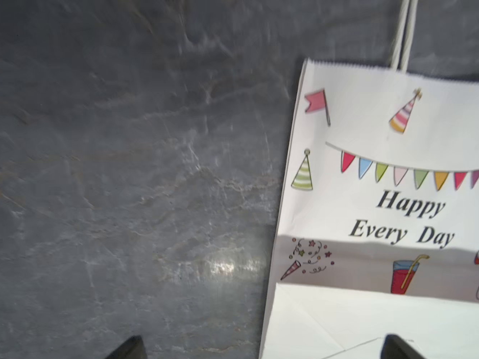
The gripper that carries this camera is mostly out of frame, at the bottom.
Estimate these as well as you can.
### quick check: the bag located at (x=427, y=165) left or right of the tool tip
Right

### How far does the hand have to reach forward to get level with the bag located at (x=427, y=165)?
11.7cm

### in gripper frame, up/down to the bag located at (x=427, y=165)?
3.5cm up

